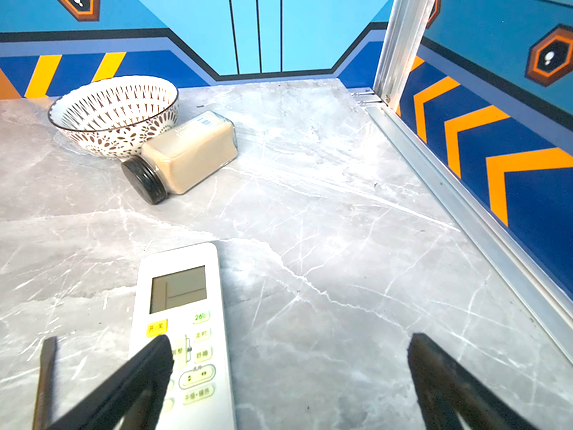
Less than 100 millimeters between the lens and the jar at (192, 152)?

Nope.

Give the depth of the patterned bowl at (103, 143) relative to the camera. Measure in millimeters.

216 millimeters.

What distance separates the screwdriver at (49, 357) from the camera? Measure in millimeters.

153 millimeters.

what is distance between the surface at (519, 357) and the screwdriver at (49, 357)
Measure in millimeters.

302 millimeters.

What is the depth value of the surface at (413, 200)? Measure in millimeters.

246 millimeters.

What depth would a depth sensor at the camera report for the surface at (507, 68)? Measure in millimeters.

259 millimeters.

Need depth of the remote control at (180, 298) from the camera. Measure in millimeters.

165 millimeters.

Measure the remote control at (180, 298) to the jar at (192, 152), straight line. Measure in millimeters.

124 millimeters.

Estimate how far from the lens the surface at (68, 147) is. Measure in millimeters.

289 millimeters.

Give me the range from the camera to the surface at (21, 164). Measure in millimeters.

268 millimeters.

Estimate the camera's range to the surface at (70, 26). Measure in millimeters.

317 millimeters.

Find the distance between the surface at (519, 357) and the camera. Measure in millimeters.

159 millimeters.

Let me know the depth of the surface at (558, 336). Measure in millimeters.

169 millimeters.

